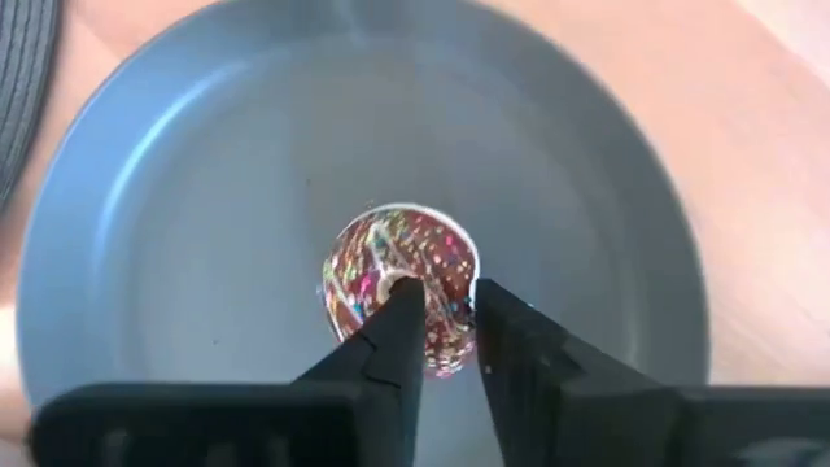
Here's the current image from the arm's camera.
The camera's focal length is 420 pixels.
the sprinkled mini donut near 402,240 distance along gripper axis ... 6 millimeters
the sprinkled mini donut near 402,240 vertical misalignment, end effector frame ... up 15 millimeters
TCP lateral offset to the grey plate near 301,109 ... left 46 millimeters
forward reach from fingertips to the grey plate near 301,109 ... 40 millimeters
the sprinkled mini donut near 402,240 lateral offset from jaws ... left 14 millimeters
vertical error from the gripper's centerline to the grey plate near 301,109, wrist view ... up 46 millimeters
